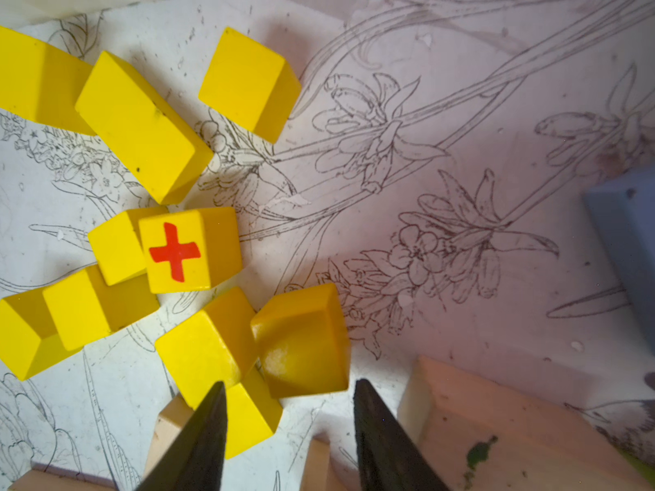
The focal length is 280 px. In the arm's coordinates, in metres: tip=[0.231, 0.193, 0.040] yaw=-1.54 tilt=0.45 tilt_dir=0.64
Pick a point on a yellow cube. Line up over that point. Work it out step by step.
Yellow cube: at (251, 84)
Spot straight below the gripper: (295, 389)
Error right in the picture ≈ -0.016 m
Error up in the picture ≈ 0.101 m
Picture right, in the arm's axes = (cos(yaw), sin(yaw)) = (cos(-1.54), sin(-1.54)) = (0.031, -1.000)
Picture up, in the arm's axes = (-sin(yaw), cos(yaw)) = (1.000, 0.031)
Move = error right × picture right + error up × picture up = -0.016 × (0.031, -1.000) + 0.101 × (1.000, 0.031) = (0.101, 0.019) m
Target = tip + move = (0.231, 0.193) + (0.101, 0.019) = (0.332, 0.212) m
Distance to move = √(0.101² + 0.019²) = 0.103 m
Lined up to begin with (within 0.02 m)? 0.103 ≥ 0.02, so no
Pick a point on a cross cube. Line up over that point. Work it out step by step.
Cross cube: at (188, 241)
Spot straight below the gripper: (295, 389)
Error right in the picture ≈ -0.041 m
Error up in the picture ≈ 0.049 m
Picture right, in the arm's axes = (cos(yaw), sin(yaw)) = (cos(-1.54), sin(-1.54)) = (0.031, -1.000)
Picture up, in the arm's axes = (-sin(yaw), cos(yaw)) = (1.000, 0.031)
Move = error right × picture right + error up × picture up = -0.041 × (0.031, -1.000) + 0.049 × (1.000, 0.031) = (0.048, 0.043) m
Target = tip + move = (0.231, 0.193) + (0.048, 0.043) = (0.279, 0.236) m
Distance to move = √(0.048² + 0.043²) = 0.064 m
Lined up to begin with (within 0.02 m)? 0.064 ≥ 0.02, so no
